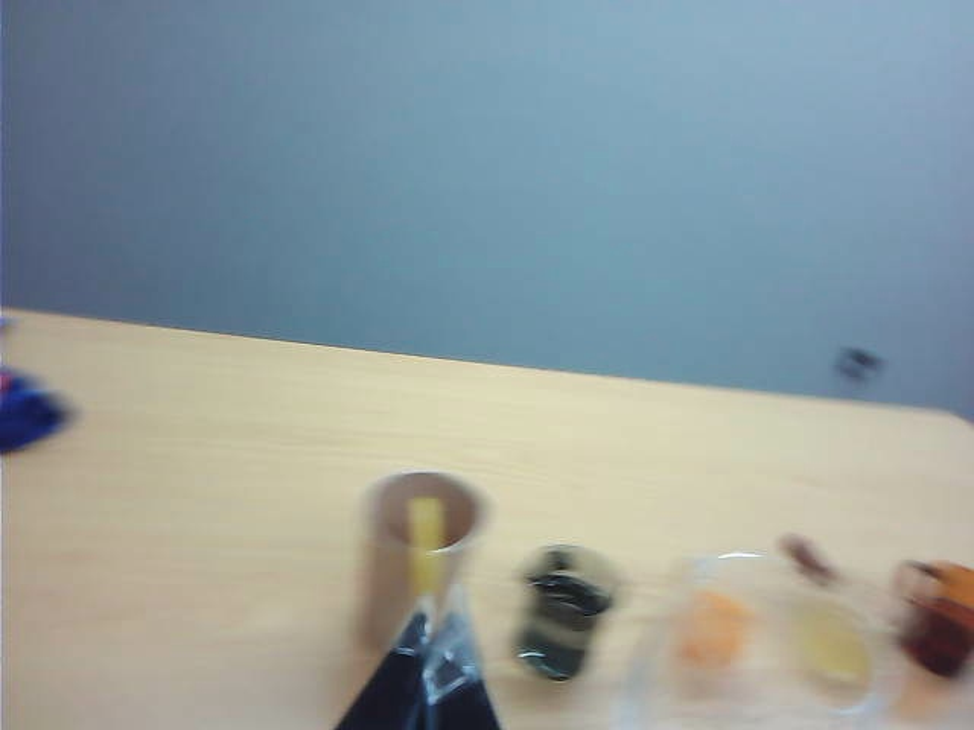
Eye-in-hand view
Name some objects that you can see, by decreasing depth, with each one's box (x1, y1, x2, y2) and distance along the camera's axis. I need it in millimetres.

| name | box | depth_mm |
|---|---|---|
| small black object | [836, 348, 884, 382] | 2188 |
| blue cloth | [0, 370, 67, 453] | 523 |
| yellow food item | [794, 601, 871, 684] | 500 |
| clear plastic container | [616, 552, 904, 730] | 485 |
| brown mug | [895, 561, 974, 677] | 485 |
| small black object | [516, 544, 618, 681] | 435 |
| orange food item | [677, 590, 752, 668] | 428 |
| brown cup | [359, 471, 485, 648] | 389 |
| yellow food item | [408, 497, 444, 596] | 355 |

